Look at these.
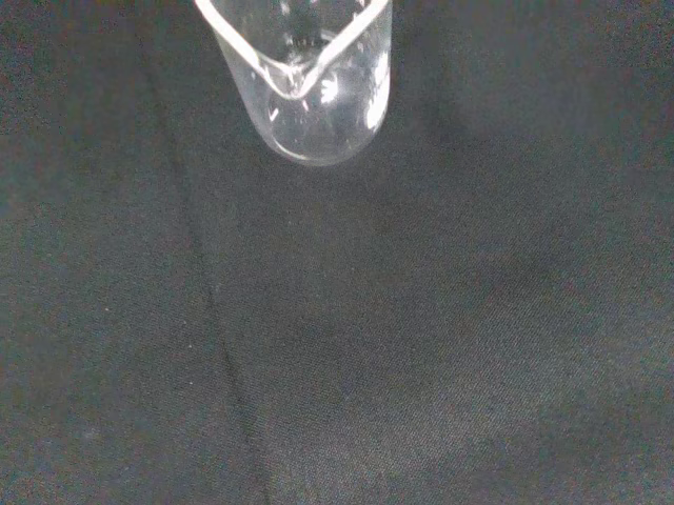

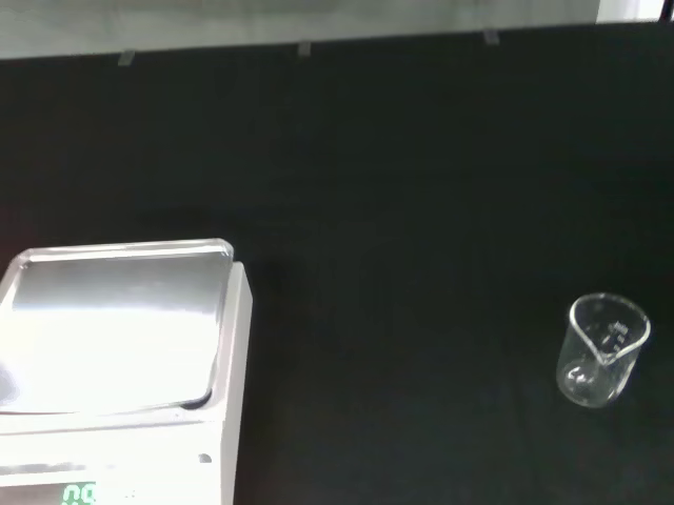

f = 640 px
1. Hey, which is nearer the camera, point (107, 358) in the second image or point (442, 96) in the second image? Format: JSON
{"result": "point (107, 358) in the second image"}
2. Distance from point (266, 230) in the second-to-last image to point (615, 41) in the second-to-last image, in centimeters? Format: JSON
{"result_cm": 15.1}
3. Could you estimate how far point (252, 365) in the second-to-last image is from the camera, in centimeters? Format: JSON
{"result_cm": 22.1}
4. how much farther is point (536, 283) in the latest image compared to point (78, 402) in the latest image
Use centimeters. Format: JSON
{"result_cm": 15.2}
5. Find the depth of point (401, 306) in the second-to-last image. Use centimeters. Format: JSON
{"result_cm": 22.3}
